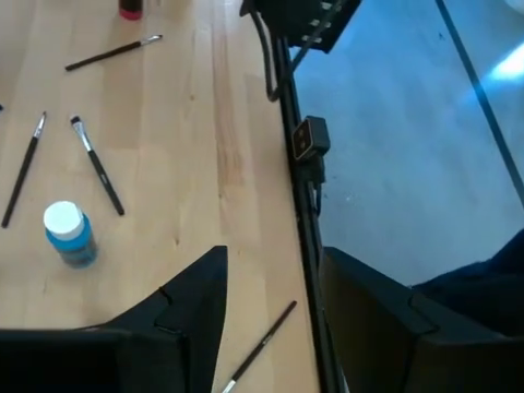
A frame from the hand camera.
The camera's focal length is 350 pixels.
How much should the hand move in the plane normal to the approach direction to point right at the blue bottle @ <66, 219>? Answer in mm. 143 mm to the left, 50 mm down.
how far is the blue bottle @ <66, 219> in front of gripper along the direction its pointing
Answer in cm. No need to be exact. ~15 cm.
